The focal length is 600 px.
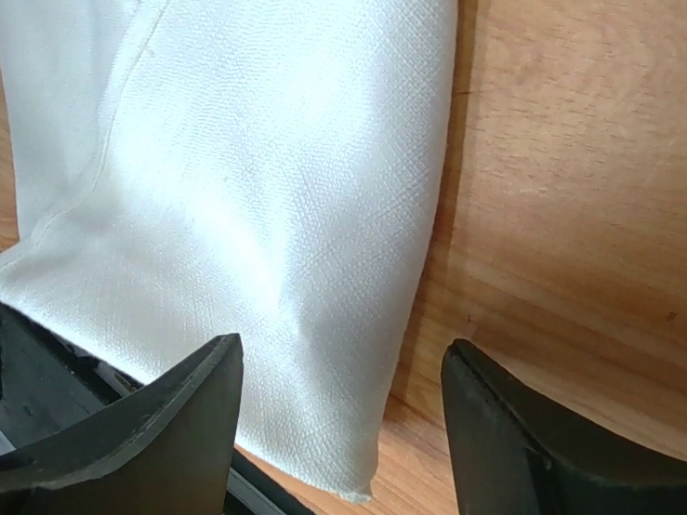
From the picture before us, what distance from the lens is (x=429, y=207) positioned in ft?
0.477

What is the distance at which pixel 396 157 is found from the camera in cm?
14.3

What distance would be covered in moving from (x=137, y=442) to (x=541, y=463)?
5.3 centimetres

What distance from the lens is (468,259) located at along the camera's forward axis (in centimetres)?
14.8

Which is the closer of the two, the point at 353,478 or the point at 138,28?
the point at 353,478

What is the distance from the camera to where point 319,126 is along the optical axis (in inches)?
6.12

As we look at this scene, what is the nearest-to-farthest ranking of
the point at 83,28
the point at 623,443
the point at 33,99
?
the point at 623,443 → the point at 83,28 → the point at 33,99

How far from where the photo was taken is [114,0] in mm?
209

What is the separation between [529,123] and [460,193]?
23mm

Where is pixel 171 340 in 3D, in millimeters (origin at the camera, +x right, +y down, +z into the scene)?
(-58, 28, 200)

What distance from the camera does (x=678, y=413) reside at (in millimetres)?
124

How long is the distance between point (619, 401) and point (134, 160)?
0.172 metres

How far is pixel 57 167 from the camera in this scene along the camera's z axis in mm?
259

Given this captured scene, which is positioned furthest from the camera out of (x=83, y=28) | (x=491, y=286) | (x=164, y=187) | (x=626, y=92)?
(x=83, y=28)

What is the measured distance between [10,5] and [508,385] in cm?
25.7

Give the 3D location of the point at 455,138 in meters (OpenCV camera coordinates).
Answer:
(0.026, -0.028, 0.142)

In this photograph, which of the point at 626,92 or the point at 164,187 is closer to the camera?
the point at 626,92

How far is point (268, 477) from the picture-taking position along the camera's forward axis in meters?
0.241

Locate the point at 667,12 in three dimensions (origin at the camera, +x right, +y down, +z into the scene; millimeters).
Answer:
(58, -44, 109)

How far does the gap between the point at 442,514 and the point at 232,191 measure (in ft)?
0.379

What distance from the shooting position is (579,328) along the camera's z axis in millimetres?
133
